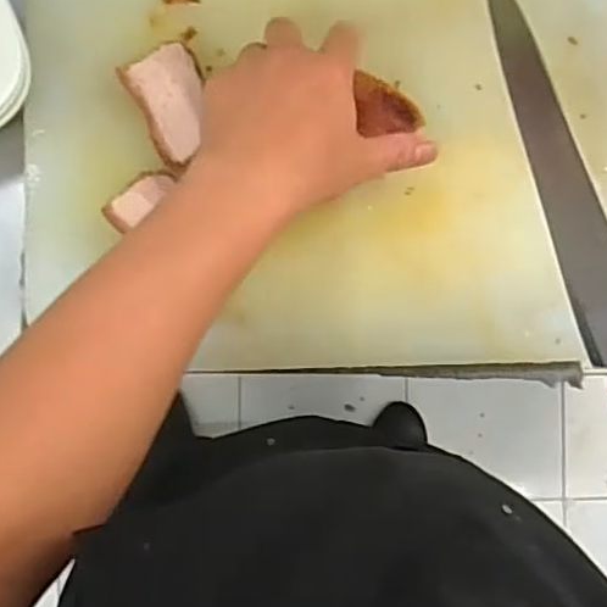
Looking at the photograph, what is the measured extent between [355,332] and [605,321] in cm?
16.0

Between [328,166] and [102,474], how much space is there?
18.0 centimetres

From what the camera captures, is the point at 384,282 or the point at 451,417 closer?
the point at 384,282

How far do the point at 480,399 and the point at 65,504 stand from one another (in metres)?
1.105

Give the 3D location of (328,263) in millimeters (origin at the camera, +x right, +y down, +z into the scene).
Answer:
(16, -25, 484)

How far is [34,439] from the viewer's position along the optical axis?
0.313 meters

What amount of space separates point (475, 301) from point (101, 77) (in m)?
0.278

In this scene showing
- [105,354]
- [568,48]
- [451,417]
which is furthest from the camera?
[451,417]

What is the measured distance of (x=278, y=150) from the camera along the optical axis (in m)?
0.371

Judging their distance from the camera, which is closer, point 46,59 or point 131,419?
point 131,419

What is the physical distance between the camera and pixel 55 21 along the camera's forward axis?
18.89 inches

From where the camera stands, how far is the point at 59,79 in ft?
1.575

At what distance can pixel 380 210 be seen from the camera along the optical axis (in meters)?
0.490

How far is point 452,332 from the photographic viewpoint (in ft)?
1.628

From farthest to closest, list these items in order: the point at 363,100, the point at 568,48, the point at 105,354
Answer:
the point at 568,48 → the point at 363,100 → the point at 105,354

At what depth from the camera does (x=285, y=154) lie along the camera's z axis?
37.1 centimetres

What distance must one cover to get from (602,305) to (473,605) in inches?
8.26

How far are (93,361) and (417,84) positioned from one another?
289 millimetres

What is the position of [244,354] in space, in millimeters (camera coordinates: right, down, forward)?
(-36, 31, 470)

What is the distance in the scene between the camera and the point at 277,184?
0.365 m

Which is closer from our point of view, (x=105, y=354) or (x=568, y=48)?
(x=105, y=354)

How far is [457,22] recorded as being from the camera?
1.639 feet

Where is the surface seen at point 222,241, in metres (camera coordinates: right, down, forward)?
(-0.037, -0.028, 0.353)
